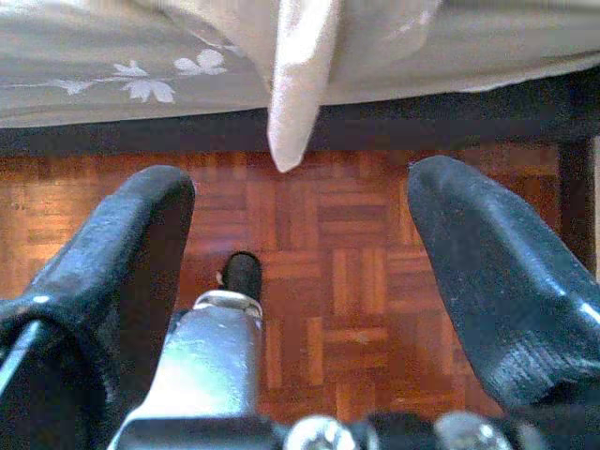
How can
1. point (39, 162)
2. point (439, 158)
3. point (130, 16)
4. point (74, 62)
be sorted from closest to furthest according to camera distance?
point (439, 158) → point (130, 16) → point (74, 62) → point (39, 162)

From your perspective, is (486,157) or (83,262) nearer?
(83,262)

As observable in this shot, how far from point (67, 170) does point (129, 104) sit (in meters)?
0.361

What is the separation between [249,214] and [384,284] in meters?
0.274

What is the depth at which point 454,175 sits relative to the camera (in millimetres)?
81

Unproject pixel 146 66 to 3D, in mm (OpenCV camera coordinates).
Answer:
(-112, -117, 280)

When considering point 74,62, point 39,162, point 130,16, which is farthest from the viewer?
point 39,162

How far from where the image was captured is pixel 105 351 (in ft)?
0.185

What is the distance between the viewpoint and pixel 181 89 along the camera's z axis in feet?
1.102

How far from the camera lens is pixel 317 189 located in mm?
662

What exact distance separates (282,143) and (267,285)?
0.472 meters

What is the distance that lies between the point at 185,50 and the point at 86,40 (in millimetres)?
60

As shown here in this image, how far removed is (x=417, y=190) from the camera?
95mm

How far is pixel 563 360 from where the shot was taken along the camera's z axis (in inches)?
2.14

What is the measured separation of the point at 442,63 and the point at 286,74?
0.211 meters

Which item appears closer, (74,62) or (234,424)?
(234,424)

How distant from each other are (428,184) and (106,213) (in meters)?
0.069

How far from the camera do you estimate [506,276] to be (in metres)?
0.062

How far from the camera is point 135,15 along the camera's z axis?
216 millimetres

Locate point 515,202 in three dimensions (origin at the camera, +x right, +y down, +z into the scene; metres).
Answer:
(0.040, -0.004, 0.068)

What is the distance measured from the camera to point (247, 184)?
654mm

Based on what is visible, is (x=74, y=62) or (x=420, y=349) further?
(x=420, y=349)

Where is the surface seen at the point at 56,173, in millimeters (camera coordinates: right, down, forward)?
(-407, -83, 636)
